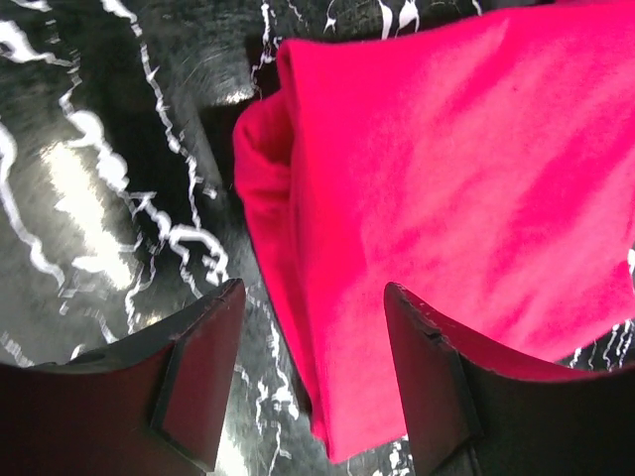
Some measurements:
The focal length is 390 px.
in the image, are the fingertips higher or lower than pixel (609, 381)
higher
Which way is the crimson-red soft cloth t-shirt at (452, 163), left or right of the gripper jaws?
right
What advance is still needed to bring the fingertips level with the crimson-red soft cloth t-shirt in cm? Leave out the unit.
4.7
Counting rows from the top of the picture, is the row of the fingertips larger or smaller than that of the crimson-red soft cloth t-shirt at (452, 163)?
larger
